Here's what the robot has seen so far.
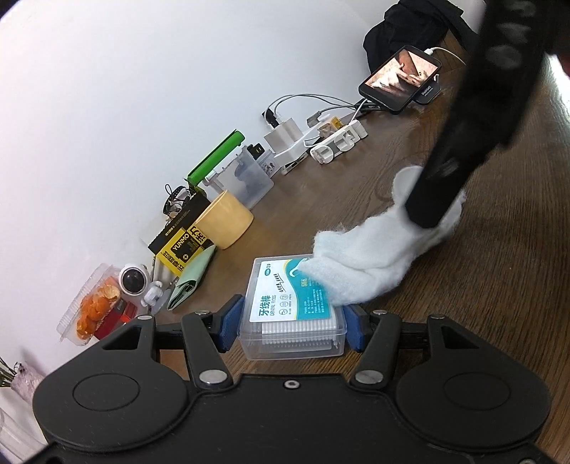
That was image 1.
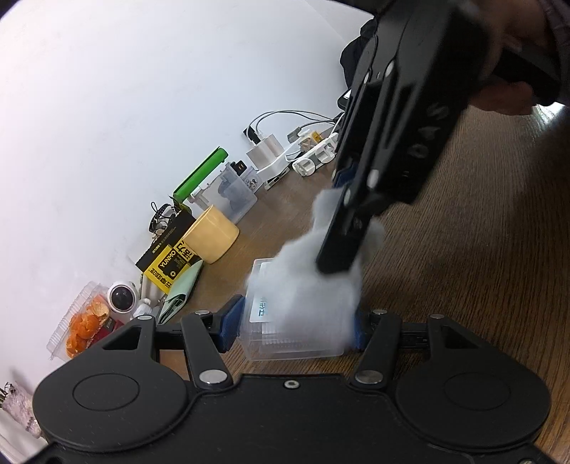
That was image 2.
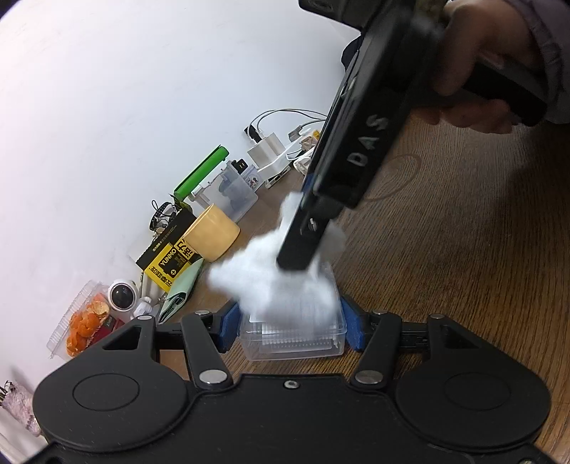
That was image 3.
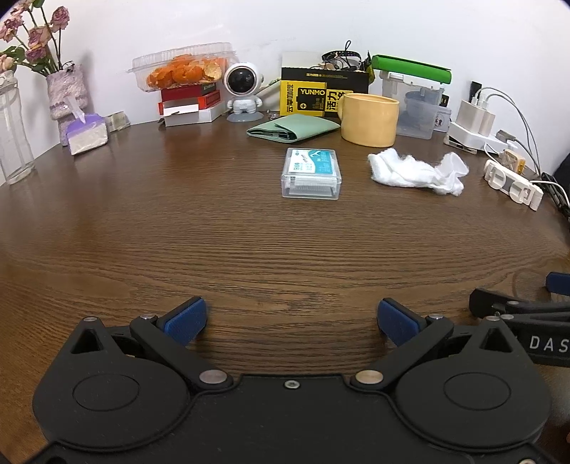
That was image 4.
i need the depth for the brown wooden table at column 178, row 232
0.218m
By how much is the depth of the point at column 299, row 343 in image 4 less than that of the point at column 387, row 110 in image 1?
0.188m
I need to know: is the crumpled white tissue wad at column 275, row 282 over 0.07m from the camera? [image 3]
Yes
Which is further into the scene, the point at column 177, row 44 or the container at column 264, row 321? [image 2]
The point at column 177, row 44
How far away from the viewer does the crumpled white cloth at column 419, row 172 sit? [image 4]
0.281m
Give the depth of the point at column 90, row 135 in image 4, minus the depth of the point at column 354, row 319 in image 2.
0.319m
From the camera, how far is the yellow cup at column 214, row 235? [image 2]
0.483m
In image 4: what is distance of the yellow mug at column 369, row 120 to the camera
0.371m
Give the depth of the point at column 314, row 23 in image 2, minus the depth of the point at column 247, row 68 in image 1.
0.220m
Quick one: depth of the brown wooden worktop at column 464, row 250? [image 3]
0.130m
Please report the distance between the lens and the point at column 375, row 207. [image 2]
0.101m
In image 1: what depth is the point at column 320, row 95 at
0.850m
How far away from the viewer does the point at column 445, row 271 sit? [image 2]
0.131m
